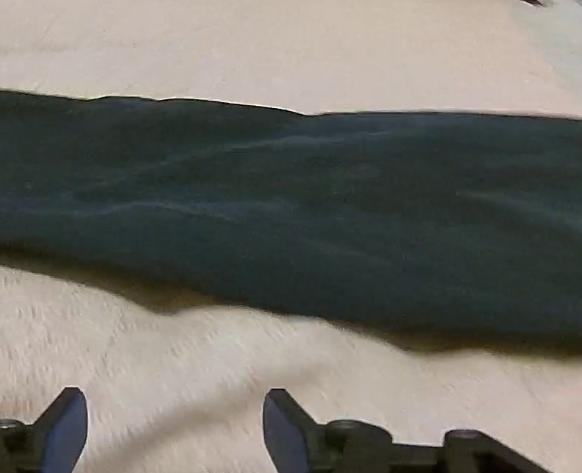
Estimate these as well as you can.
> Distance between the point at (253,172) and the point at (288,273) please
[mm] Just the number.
79
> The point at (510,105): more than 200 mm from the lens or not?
Yes.
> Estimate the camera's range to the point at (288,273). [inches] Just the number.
10.0
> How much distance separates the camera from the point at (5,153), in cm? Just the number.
31.0
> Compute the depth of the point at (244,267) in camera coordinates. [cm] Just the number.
25.4
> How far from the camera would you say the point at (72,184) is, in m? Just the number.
0.298
